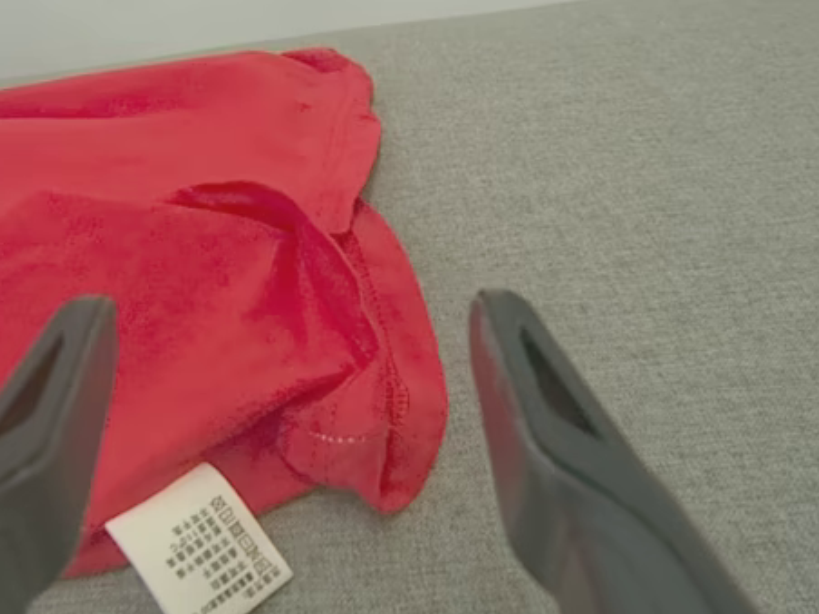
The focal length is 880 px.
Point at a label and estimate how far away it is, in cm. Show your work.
Location: (205, 560)
Edge pixels: (149, 589), (252, 519)
Size in pixels = sqrt((252 - 149)**2 + (589 - 519)**2) = 125 px
Actual size ~ 2.6 cm
Depth = focal length * actual size / size in pixels = 880 * 2.6 / 125 = 18.3 cm
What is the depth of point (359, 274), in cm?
22.4
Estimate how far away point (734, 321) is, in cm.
23.2
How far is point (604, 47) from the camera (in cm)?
38.8
